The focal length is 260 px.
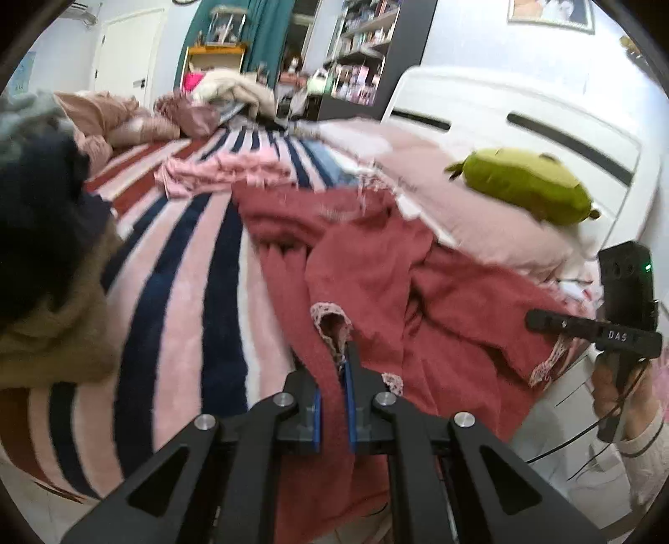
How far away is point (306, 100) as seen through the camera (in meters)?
1.47

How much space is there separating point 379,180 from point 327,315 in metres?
0.65

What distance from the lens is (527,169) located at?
0.42 meters

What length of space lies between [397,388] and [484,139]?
1.04m

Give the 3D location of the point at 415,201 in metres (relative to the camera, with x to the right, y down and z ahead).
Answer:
(0.206, -0.203, 0.595)

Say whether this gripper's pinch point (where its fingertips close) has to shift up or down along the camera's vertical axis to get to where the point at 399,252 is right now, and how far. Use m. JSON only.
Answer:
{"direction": "up", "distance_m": 0.064}

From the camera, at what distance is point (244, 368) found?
172 millimetres

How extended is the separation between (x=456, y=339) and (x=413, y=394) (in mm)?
71

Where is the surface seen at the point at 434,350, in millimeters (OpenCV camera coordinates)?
(77, 51, 179)

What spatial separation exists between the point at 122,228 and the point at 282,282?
0.840 feet

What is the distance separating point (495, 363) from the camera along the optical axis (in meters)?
0.17

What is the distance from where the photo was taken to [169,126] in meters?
0.70

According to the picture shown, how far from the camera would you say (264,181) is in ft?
1.53

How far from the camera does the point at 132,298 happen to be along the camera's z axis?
184mm

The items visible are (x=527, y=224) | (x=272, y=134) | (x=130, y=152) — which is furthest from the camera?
(x=272, y=134)

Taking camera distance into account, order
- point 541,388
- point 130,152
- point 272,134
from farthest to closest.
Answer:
point 272,134, point 130,152, point 541,388

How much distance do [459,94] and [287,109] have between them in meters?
1.65

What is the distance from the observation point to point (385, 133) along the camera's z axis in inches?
39.08

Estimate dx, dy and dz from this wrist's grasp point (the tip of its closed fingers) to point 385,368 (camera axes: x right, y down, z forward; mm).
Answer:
(32, 17, 15)

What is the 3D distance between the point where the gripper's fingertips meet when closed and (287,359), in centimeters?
7.1

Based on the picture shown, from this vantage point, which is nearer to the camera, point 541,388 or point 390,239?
point 541,388

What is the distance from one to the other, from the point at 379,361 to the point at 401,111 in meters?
1.53

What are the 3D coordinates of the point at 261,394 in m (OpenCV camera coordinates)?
(-0.049, 0.076, 0.159)

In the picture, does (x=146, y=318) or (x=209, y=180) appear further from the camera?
(x=209, y=180)

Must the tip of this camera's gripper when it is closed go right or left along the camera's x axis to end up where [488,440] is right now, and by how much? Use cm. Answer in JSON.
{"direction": "right", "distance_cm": 4.3}

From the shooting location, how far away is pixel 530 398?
0.478ft

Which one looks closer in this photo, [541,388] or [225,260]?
[541,388]
